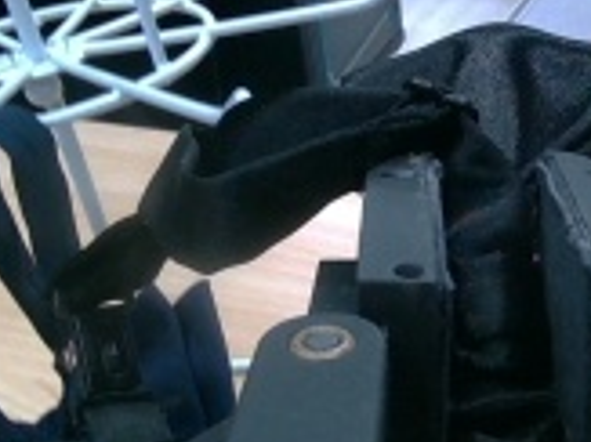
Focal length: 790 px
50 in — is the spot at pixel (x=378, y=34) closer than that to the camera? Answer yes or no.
no
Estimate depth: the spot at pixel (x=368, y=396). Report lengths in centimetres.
6.4 cm
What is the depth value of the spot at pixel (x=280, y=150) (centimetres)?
11.3 cm
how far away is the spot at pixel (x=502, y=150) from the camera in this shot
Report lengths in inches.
4.2 in
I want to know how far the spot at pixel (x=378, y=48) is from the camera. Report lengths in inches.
83.3 in
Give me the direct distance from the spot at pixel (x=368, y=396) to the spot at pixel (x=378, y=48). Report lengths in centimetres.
211.9 cm
